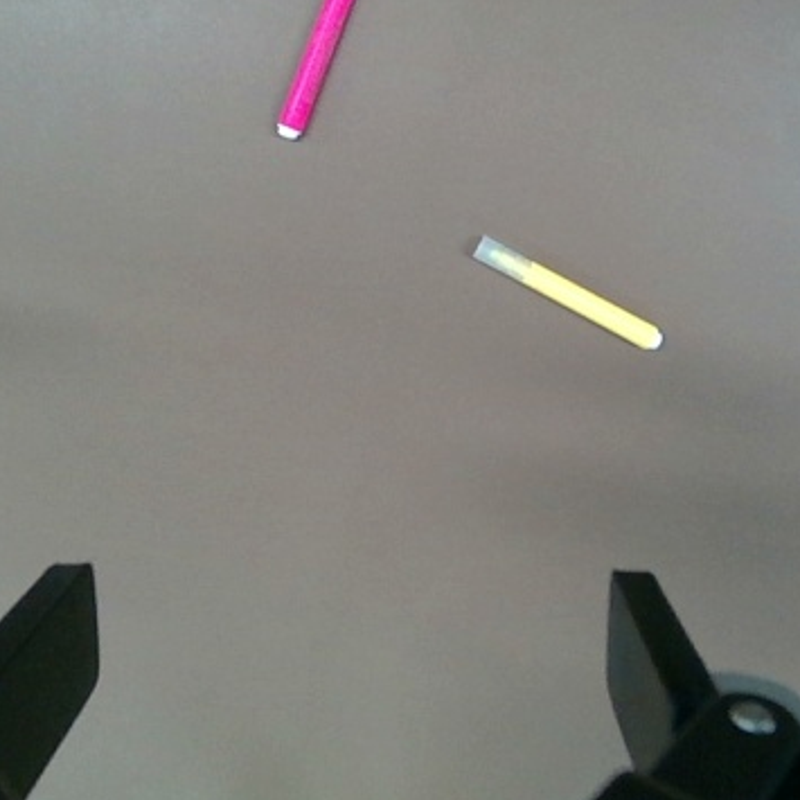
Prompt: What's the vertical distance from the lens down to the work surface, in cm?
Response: 55.6 cm

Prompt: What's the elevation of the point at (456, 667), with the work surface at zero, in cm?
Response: 0.0 cm

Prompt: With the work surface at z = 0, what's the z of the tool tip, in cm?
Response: 40.4 cm

